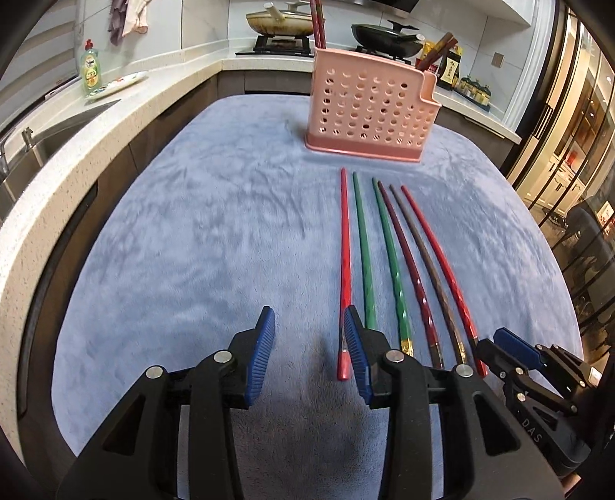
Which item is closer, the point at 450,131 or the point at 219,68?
the point at 450,131

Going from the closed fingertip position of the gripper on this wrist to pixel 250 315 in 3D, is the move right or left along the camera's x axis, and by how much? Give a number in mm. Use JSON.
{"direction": "left", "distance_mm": 41}

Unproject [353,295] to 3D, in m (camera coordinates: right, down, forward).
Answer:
(0.036, 0.037, 0.183)

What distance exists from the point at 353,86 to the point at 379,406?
304 millimetres

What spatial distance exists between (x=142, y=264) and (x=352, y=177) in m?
0.250

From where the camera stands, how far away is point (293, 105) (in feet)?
1.383

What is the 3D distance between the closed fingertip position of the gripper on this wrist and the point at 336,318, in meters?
0.048

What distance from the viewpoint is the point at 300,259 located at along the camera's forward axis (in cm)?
19.8

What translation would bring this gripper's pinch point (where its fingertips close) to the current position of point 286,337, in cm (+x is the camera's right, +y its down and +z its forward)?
(-1.5, 2.6, 2.6)

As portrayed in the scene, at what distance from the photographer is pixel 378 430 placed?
0.120 m

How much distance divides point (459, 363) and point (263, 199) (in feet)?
0.792

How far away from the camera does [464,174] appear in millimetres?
342

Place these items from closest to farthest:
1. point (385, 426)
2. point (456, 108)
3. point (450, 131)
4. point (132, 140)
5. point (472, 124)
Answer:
1. point (385, 426)
2. point (132, 140)
3. point (450, 131)
4. point (456, 108)
5. point (472, 124)

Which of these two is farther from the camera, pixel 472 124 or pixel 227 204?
pixel 472 124

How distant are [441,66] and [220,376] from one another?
134.5 cm

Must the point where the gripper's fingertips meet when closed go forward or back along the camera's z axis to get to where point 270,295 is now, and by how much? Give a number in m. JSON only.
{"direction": "forward", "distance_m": 0.044}

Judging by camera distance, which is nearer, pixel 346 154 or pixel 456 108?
pixel 346 154

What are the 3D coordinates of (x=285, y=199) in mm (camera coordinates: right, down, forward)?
(-24, -51, 240)

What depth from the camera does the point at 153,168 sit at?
0.259 meters

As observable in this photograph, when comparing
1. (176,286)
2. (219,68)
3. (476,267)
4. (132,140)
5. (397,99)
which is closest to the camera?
(176,286)

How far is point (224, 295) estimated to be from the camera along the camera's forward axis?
170 millimetres

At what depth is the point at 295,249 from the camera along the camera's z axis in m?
0.204

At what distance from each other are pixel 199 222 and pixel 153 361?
13.4 centimetres

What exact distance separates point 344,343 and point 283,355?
1.71 inches

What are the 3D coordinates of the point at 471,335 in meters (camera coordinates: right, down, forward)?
(0.144, 0.076, 0.162)

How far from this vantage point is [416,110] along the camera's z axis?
0.844ft

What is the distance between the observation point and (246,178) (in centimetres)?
25.6
